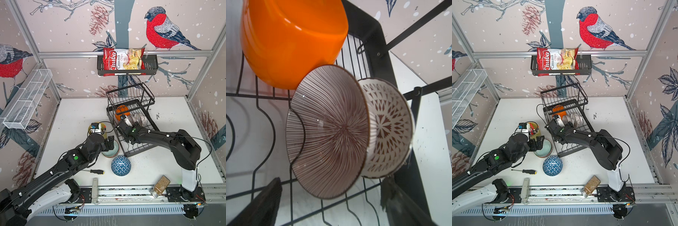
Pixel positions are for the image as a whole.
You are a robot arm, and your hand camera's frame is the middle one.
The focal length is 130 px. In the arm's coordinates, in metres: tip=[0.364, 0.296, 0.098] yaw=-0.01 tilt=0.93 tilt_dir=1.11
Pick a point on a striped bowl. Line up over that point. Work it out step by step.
Striped bowl: pixel (328, 131)
Spot straight below the gripper: (308, 177)
Gap right in the image ≈ 0.023 m
Gap up in the image ≈ 0.047 m
Image right, in the arm's axes = (cos(yaw), sin(yaw)) = (cos(-0.01), sin(-0.01)) = (1.000, -0.010)
Image up, in the arm's axes = (-sin(yaw), cos(yaw)) = (0.010, 1.000)
Move = gap right × image right + gap up × image up = 0.023 × (1.000, -0.010) + 0.047 × (0.010, 1.000) = (0.023, 0.047) m
New position = tip + move = (0.364, 0.296) + (0.023, 0.047) = (0.387, 0.343) m
Length of the move = √(0.023² + 0.047²) = 0.052 m
Lined up to begin with (within 0.02 m)? 0.052 ≥ 0.02, so no
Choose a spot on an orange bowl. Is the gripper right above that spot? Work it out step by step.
Orange bowl: pixel (293, 40)
Spot straight below the gripper: (308, 177)
Gap right in the image ≈ -0.038 m
Gap up in the image ≈ 0.107 m
Image right, in the arm's axes = (cos(yaw), sin(yaw)) = (cos(-0.01), sin(-0.01)) = (1.000, -0.010)
Image up, in the arm's axes = (-sin(yaw), cos(yaw)) = (0.010, 1.000)
Move = gap right × image right + gap up × image up = -0.038 × (1.000, -0.010) + 0.107 × (0.010, 1.000) = (-0.037, 0.107) m
New position = tip + move = (0.364, 0.296) + (-0.037, 0.107) = (0.327, 0.403) m
Length of the move = √((-0.037)² + 0.107²) = 0.113 m
Lined up (within 0.02 m)? 0.113 ≥ 0.02, so no
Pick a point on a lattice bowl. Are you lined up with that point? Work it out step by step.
Lattice bowl: pixel (387, 127)
Spot straight below the gripper: (308, 177)
Gap right in the image ≈ 0.074 m
Gap up in the image ≈ 0.048 m
Image right, in the arm's axes = (cos(yaw), sin(yaw)) = (cos(-0.01), sin(-0.01)) = (1.000, -0.010)
Image up, in the arm's axes = (-sin(yaw), cos(yaw)) = (0.010, 1.000)
Move = gap right × image right + gap up × image up = 0.074 × (1.000, -0.010) + 0.048 × (0.010, 1.000) = (0.074, 0.047) m
New position = tip + move = (0.364, 0.296) + (0.074, 0.047) = (0.438, 0.343) m
Length of the move = √(0.074² + 0.047²) = 0.088 m
Lined up (within 0.02 m)? 0.088 ≥ 0.02, so no
